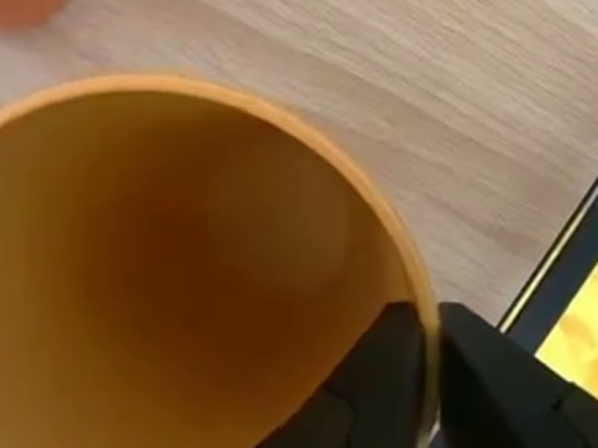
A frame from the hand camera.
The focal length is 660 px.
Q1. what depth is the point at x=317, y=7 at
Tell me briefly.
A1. 8.7 inches, roughly.

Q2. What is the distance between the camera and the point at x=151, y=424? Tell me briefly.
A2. Roughly 5.7 inches.

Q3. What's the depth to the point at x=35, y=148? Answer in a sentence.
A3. It's about 4.5 inches away.

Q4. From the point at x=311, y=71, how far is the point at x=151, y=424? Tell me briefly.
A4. approx 5.0 inches

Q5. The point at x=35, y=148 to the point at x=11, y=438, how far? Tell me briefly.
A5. 2.0 inches

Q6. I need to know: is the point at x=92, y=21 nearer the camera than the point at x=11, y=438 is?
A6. no

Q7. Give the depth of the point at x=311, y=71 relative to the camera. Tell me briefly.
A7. About 8.8 inches from the camera.

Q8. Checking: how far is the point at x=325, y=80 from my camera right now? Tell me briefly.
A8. Depth: 8.7 inches.

